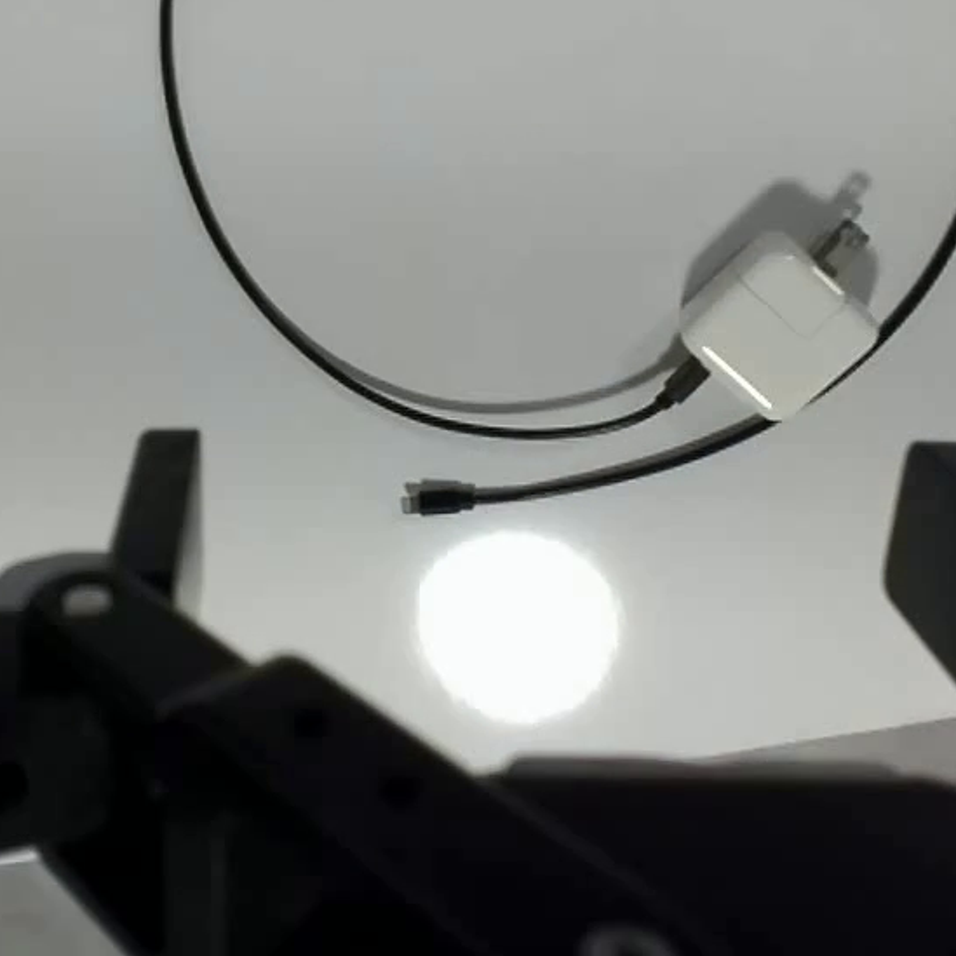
<question>Quick one: is the white plug block @ (782, 329) under 3 centimetres wide? Answer yes or no.</question>
<answer>no</answer>
<question>Estimate the distance that separates the white plug block @ (782, 329) and the small dark connector @ (434, 495). Report lengths in cm. Roughly is fine. Write numbers in words.</question>
<answer>fourteen centimetres</answer>
<question>I want to know how far the white plug block @ (782, 329) is from the camera. Report lengths in cm. Roughly is fine. Write numbers in words.</question>
<answer>forty centimetres</answer>
